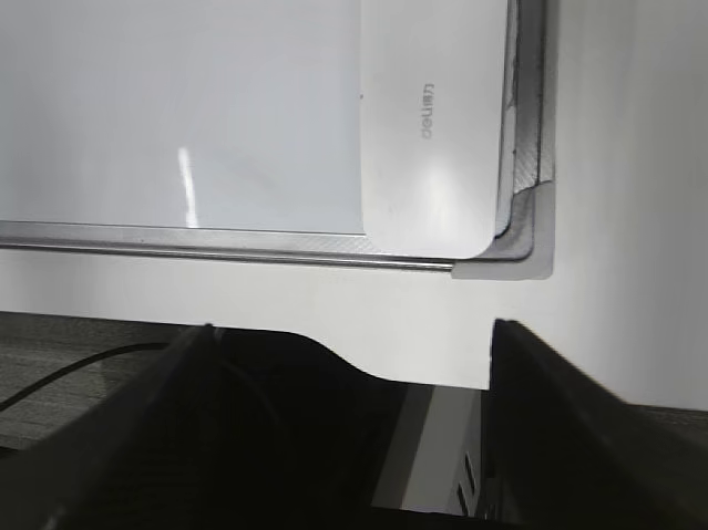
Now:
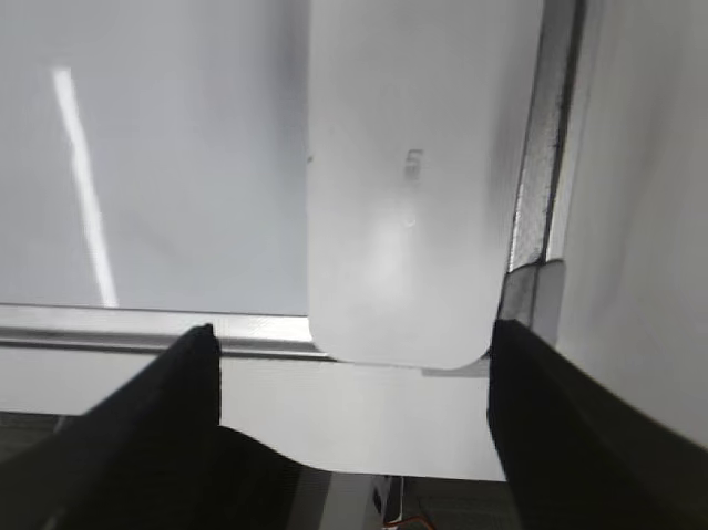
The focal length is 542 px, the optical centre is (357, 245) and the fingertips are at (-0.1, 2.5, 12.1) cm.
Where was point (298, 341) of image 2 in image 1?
[361, 252]
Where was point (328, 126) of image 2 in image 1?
[372, 69]
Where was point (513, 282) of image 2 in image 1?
[517, 201]
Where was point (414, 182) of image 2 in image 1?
[429, 106]
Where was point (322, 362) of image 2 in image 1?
[380, 269]
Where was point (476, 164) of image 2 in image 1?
[472, 92]
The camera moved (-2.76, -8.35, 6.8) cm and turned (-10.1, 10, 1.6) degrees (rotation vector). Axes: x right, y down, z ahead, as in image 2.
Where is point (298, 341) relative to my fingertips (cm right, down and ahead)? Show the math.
Same point in image 1: (361, 252)
Lens distortion: small
With the camera's turn undone = (361, 252) rotated by (10.1, -10, -1.6) degrees = (264, 156)
Parallax in y = 156 - 341 = -185 px
Pixels from centre = 156 - 245 = -89 px
Depth = (focal length * move down - pixels from centre * move ahead) / parallax = (542 * (-8.35) - (-89) * 6.8) / (-185) = (-4525.7 - (-605.2)) / (-185) = -3920.5 / (-185) = 21.2 cm
Right of the camera = (x - centre x) * depth / focal length = (298 - 357) * 21.2 / 542 = -2.3 cm
Down from the camera = (y - centre y) * depth / focal length = (341 - 245) * 21.2 / 542 = 3.8 cm
From the fingertips = (right, down, depth) - fingertips = (-2.3, 3.8, 21.2) - (-0.1, 2.5, 12.1) = (-2.2, 1.3, 9.1) cm
If I closed now, would that point be between the fingertips? no
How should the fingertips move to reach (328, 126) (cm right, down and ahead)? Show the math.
Same point in image 1: (372, 69)
Lens distortion: small
With the camera's turn undone = (372, 69) rotated by (10.1, -10, -1.6) degrees = (267, -46)
Parallax in y = -46 - 126 = -172 px
Pixels from centre = -46 - 245 = -291 px
Depth = (focal length * move down - pixels from centre * move ahead) / parallax = (542 * (-8.35) - (-291) * 6.8) / (-172) = (-4525.7 - (-1978.8)) / (-172) = -2546.9 / (-172) = 14.8 cm
Right of the camera = (x - centre x) * depth / focal length = (328 - 357) * 14.8 / 542 = -0.8 cm
Down from the camera = (y - centre y) * depth / focal length = (126 - 245) * 14.8 / 542 = -3.2 cm
From the fingertips = (right, down, depth) - fingertips = (-0.8, -3.2, 14.8) - (-0.1, 2.5, 12.1) = (-0.7, -5.7, 2.7) cm
If I closed now, would that point be between the fingertips? no
